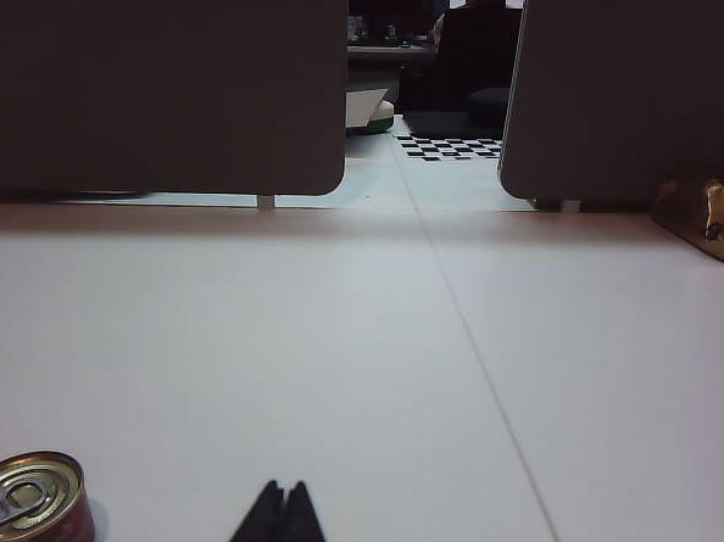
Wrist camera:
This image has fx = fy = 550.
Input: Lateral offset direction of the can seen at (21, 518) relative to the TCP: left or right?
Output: left
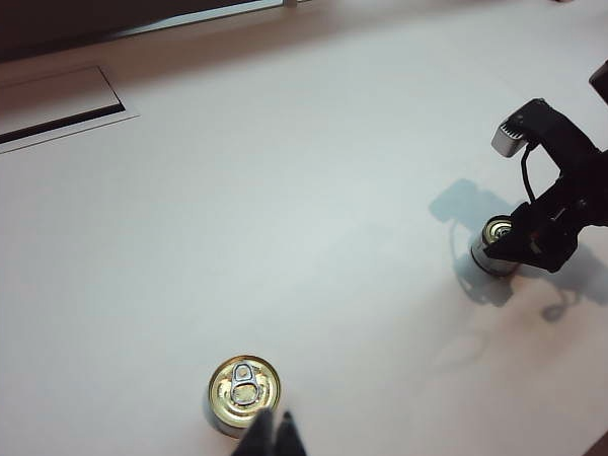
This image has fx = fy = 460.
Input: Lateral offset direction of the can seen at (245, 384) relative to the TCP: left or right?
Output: left
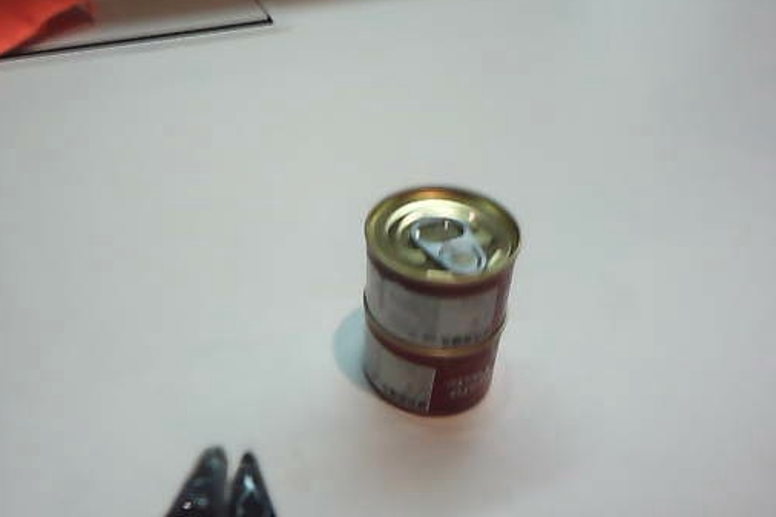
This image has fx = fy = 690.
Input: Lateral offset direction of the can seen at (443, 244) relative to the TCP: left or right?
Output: right
